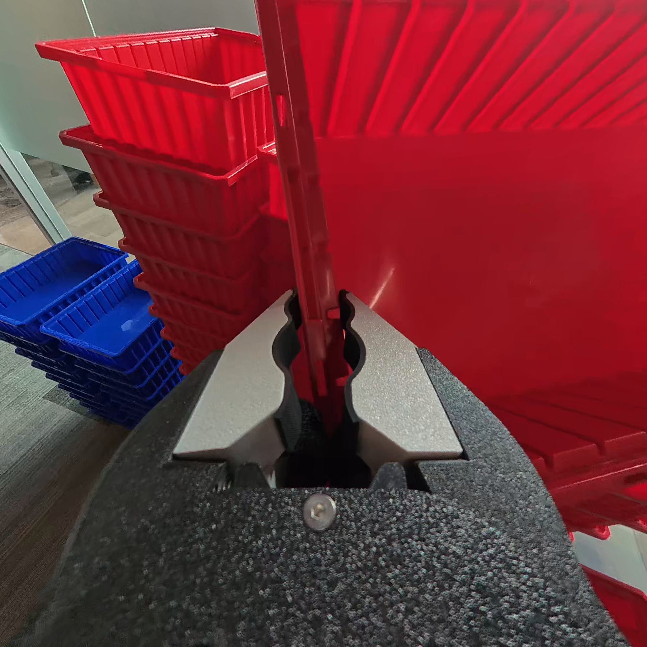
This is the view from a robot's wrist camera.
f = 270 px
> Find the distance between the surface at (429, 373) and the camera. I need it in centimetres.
Roughly 8.6 cm
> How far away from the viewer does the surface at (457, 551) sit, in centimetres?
Roughly 4.5 cm
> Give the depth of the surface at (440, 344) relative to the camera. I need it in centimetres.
Roughly 22.7 cm
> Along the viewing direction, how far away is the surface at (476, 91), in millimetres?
Roughly 199 mm
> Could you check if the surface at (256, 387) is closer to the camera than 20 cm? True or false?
True
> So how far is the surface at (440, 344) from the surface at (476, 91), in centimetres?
Roughly 19.0 cm
